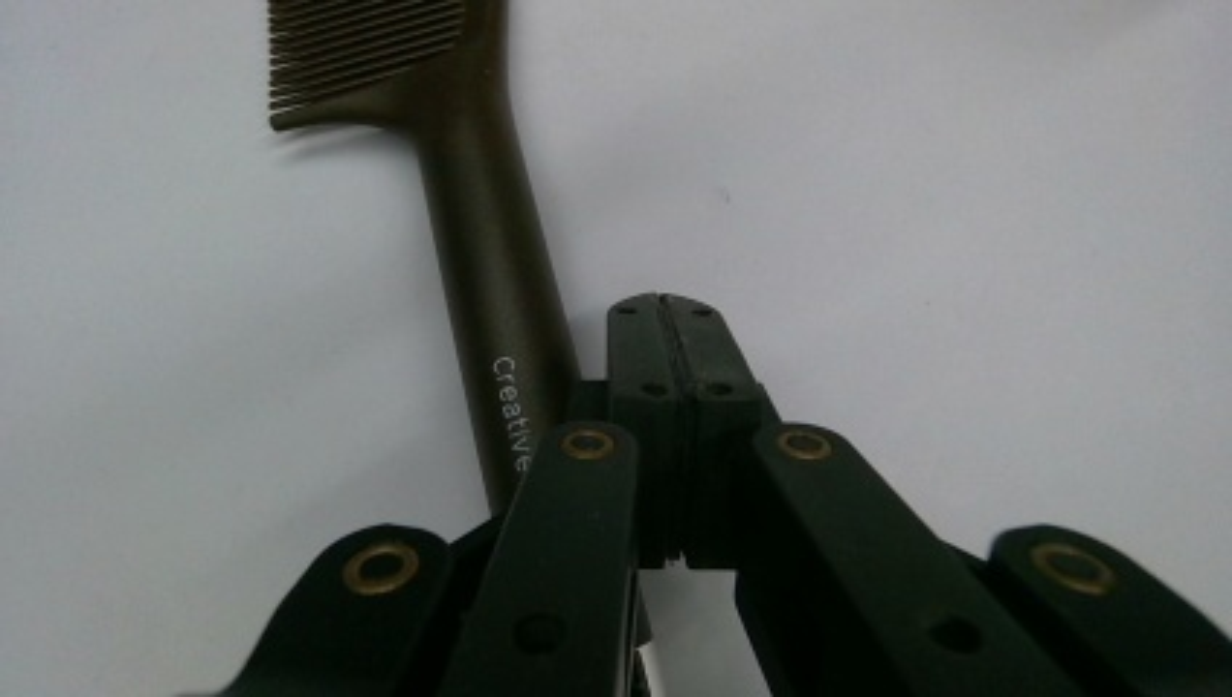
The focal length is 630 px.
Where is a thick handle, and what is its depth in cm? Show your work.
Position in the image: (507, 312)
Endpoints: (448, 310), (556, 288)
Size in pixels = √((556 - 448)² + (310 - 288)²) = 110 px
Physical size ≈ 1.7 cm
Distance from the camera = focal length × physical size / size in pixels = 630 × 1.7 / 110 = 9.7 cm
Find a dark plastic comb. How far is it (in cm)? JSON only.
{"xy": [390, 65], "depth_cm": 12.0}
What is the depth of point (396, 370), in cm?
11.3
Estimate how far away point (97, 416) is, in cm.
10.9
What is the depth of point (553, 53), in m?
0.132
